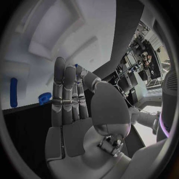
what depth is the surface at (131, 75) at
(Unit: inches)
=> Approx. 38.2in.
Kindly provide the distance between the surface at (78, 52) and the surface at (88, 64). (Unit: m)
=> Approx. 0.068m.
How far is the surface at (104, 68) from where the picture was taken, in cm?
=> Approx. 31.2cm.
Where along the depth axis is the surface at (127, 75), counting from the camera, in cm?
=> Approx. 94.2cm.
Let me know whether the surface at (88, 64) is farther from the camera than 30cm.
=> No.
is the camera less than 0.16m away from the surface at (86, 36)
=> Yes.
